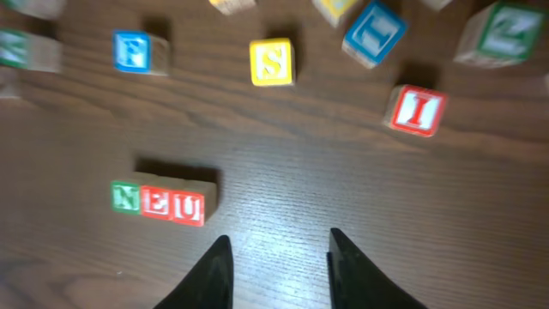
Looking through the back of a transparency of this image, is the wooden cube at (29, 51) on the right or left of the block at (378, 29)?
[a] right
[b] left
[a]

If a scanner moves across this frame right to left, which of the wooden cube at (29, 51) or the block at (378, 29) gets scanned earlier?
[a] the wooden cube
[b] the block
[b]

